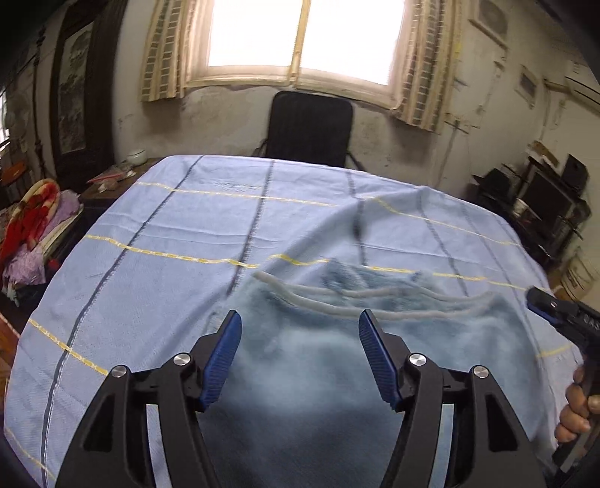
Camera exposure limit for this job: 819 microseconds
Prompt: Less than 50 centimeters between the lens and pixel x=210, y=140? Return a boolean.
Response: False

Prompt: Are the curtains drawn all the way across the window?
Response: No, they're open.

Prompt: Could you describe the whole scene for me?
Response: A fuzzy light blue garment lies on a surface covered with a pale blue cloth marked by dark and yellow lines, with black gripper jaws with blue pads reaching in from the bottom. Behind it are a black chair, a bright window with patterned curtains and a worn pale wall. Colorful fabrics are piled on the left, and dark equipment sits on the right, where a hand also holds a black device.

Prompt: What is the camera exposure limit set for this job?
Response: 819 microseconds

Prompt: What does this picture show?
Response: It shows black gripper jaws with blue pads over a fluffy light blue garment on a cloth-covered surface in a lived-in room.

